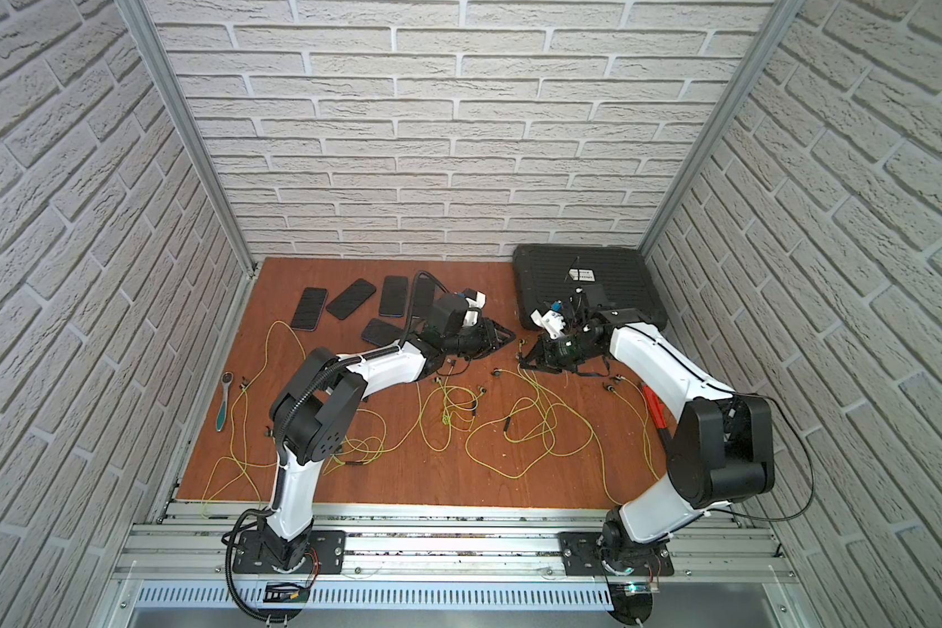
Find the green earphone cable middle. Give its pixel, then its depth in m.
(448, 406), 0.930 m
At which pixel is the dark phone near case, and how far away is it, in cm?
(423, 289), 118.6 cm
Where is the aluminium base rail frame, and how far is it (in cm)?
(411, 568), 74.8 cm
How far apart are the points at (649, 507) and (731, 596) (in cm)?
33.4
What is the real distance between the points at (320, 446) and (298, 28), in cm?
77.4
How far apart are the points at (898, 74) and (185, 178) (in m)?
1.276
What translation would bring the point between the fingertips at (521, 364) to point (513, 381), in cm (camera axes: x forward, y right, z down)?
11.3, 0.9, 5.7
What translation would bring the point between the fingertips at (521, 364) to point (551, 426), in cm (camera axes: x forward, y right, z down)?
3.8, 7.6, 14.6
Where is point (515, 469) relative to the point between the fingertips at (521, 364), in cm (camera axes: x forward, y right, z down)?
-1.4, -1.7, 22.2
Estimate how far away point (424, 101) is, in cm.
88.8
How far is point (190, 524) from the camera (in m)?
0.816
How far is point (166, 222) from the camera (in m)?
0.863
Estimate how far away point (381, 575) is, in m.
0.739
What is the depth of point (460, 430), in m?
0.903
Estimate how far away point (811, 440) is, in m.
0.698
